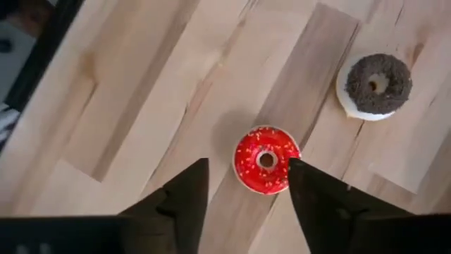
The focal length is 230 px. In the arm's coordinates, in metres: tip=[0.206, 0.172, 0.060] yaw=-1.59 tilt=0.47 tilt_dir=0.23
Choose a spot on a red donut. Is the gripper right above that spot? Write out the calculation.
Red donut: at (266, 160)
Going straight down, the gripper lands at: (252, 160)
Offset right in the image ~ 0.011 m
Offset up in the image ~ -0.001 m
Image right, in the arm's axes = (cos(yaw), sin(yaw)) = (cos(-1.59), sin(-1.59)) = (-0.019, -1.000)
Image up, in the arm's axes = (-sin(yaw), cos(yaw)) = (1.000, -0.019)
Move = offset right * image right + offset up * image up = 0.011 * (-0.019, -1.000) + (-0.001) * (1.000, -0.019) = (-0.001, -0.011) m
Target = tip + move = (0.206, 0.172) + (-0.001, -0.011) = (0.205, 0.161) m
Distance to move = sqrt((-0.001)**2 + (-0.011)**2) = 0.011 m
Lined up (within 0.02 m)? 0.011 < 0.02, so yes
